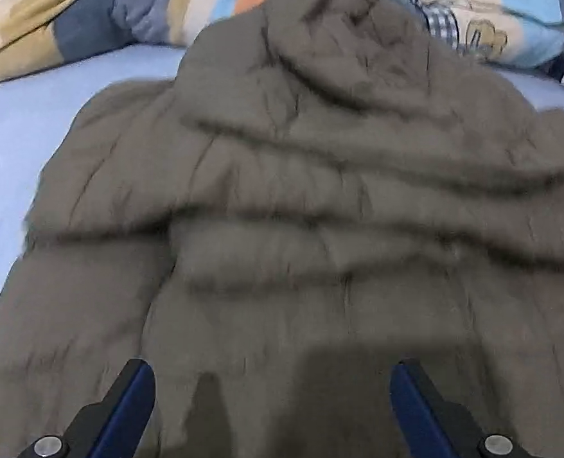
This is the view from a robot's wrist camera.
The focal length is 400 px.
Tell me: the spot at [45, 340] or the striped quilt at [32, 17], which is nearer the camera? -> the spot at [45, 340]
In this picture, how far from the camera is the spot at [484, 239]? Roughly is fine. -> around 19 cm
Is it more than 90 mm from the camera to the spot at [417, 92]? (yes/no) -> yes
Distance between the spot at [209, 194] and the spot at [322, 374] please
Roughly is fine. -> around 10 cm
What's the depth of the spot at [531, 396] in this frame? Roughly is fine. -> around 15 cm
